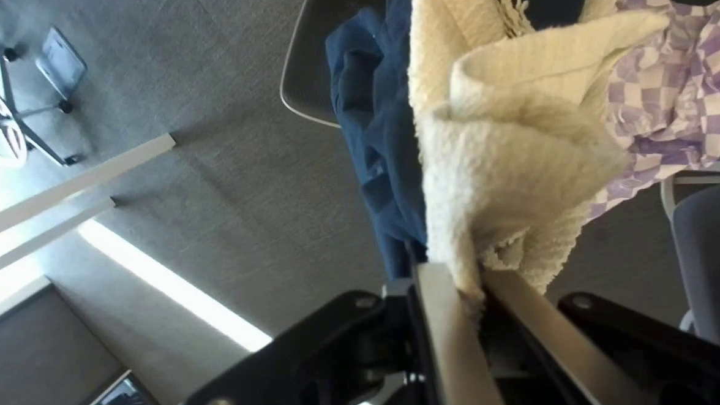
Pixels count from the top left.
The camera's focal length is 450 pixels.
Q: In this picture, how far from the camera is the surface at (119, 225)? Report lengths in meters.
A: 2.918 m
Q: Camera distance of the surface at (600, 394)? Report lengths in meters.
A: 0.077 m
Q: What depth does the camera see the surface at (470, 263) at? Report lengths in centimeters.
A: 12.3 cm
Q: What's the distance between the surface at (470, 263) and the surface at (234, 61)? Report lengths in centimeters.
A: 194.0 cm
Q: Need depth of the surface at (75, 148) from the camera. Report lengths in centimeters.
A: 268.0 cm
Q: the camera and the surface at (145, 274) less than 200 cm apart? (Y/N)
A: N
